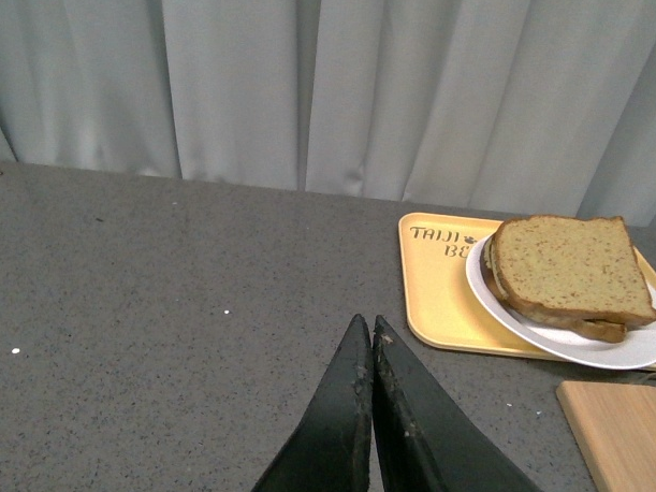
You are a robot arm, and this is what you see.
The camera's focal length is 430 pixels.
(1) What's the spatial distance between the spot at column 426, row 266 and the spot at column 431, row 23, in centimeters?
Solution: roughly 27.9 cm
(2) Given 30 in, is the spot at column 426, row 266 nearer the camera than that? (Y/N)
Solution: Y
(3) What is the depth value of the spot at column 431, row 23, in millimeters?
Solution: 487 mm or so.
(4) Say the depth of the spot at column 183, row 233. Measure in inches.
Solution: 21.0 in from the camera.
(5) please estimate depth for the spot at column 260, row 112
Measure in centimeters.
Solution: I'd estimate 56.5 cm.
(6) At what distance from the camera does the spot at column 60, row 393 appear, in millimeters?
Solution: Depth: 344 mm.
